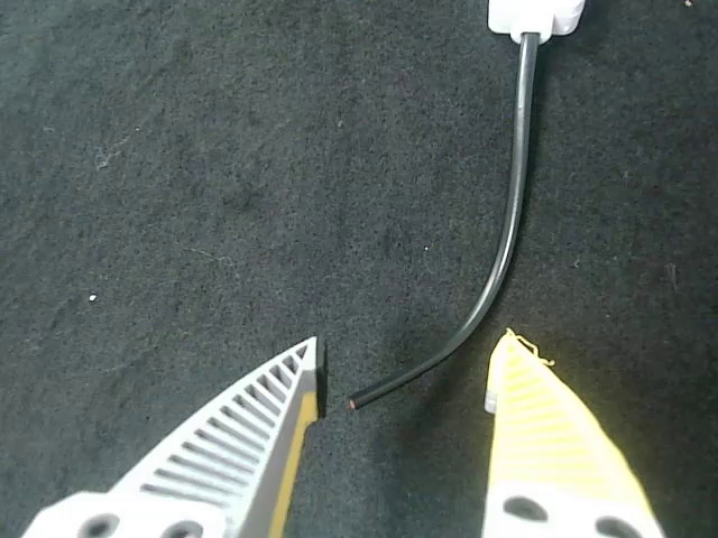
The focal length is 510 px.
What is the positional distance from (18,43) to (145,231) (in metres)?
0.106

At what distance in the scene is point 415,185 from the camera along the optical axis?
0.160 m

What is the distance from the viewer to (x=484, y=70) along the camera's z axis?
6.46 inches

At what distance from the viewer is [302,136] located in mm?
172

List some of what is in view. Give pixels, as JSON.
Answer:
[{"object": "white block", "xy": [536, 12]}]

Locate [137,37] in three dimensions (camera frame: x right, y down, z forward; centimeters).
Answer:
(-8.0, -8.6, 19.6)

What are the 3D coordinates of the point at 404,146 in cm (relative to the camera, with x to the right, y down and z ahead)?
(1.8, -3.7, 16.4)

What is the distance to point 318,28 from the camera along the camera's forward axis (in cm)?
18.0

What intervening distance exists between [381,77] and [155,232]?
0.306 feet

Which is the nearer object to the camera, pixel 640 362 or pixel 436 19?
pixel 640 362

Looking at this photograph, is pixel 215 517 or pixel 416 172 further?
pixel 416 172

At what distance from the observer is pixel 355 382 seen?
0.151 metres

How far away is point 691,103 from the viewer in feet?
0.488

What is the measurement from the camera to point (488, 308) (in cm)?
14.7

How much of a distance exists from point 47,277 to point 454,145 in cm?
14.7

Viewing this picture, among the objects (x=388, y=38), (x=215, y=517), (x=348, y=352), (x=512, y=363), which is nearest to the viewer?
(x=215, y=517)

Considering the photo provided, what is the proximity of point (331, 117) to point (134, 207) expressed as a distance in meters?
0.076

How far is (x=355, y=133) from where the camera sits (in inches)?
6.63
